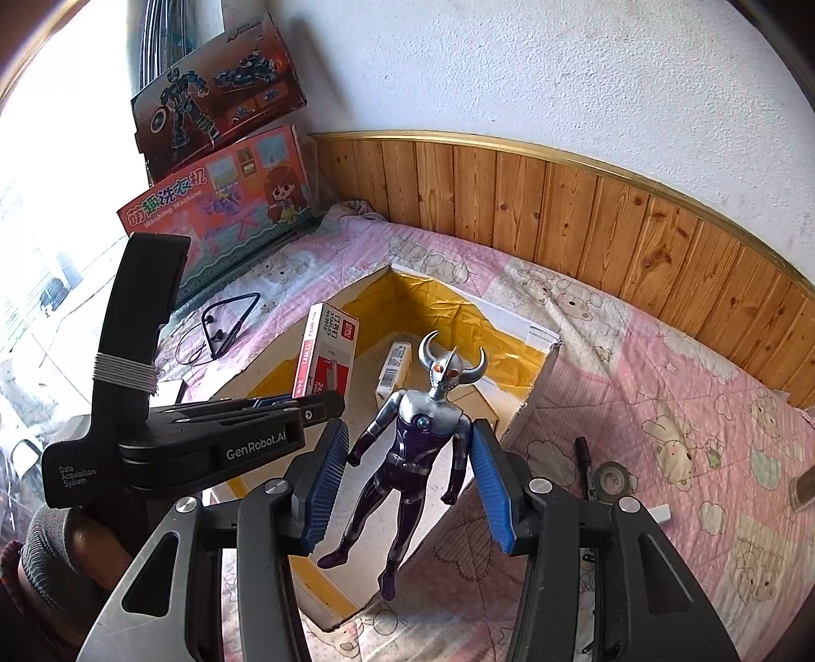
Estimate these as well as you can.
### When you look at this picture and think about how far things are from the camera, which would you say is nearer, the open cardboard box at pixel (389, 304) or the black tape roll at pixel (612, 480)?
the black tape roll

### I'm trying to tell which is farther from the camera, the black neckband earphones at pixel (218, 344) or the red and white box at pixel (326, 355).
the black neckband earphones

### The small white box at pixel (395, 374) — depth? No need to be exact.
0.34 m

